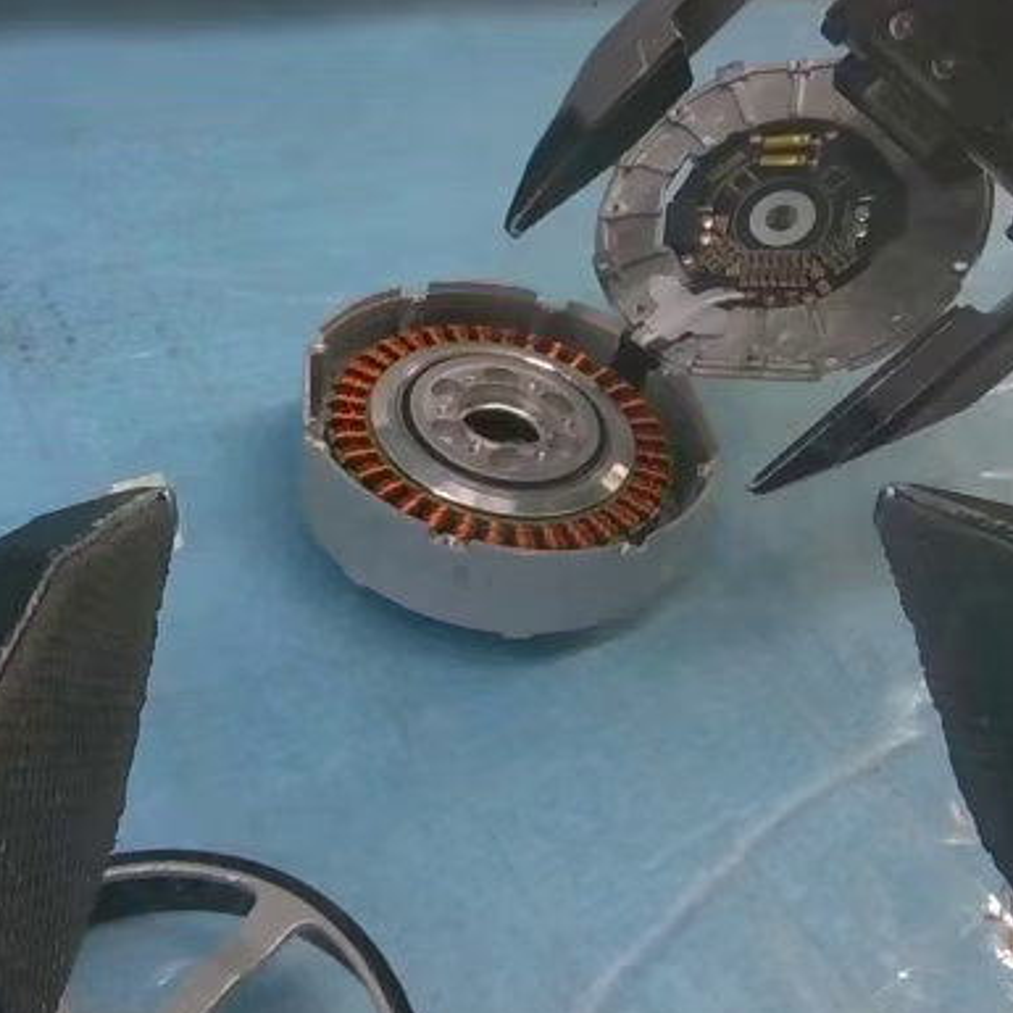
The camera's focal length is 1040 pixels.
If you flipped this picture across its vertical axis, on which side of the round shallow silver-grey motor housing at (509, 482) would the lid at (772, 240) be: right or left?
Left.

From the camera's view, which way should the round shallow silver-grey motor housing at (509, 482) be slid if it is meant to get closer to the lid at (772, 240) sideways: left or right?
Right.

